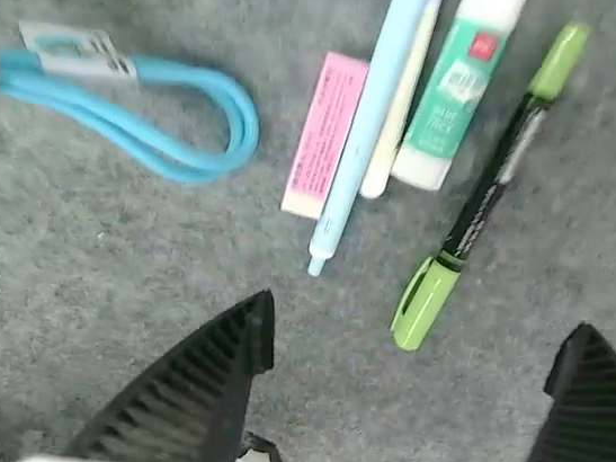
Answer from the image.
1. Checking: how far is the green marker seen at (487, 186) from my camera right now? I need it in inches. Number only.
7.7
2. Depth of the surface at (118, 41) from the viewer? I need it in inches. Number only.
7.4
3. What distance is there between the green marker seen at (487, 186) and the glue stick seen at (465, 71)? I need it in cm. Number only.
4.6
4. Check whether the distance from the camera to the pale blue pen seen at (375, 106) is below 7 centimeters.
no
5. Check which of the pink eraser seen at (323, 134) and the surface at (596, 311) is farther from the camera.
surface at (596, 311)
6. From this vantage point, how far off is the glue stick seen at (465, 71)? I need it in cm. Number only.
17.5
